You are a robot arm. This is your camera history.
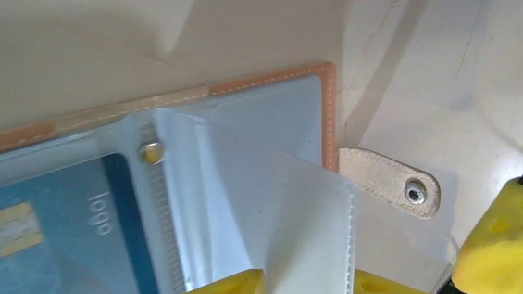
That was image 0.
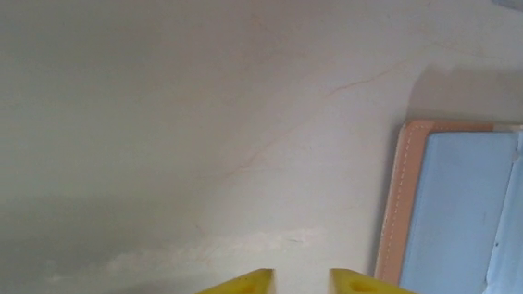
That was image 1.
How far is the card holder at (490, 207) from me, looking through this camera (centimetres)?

17.2

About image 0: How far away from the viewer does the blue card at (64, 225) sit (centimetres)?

8.6

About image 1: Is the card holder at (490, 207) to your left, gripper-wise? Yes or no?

no

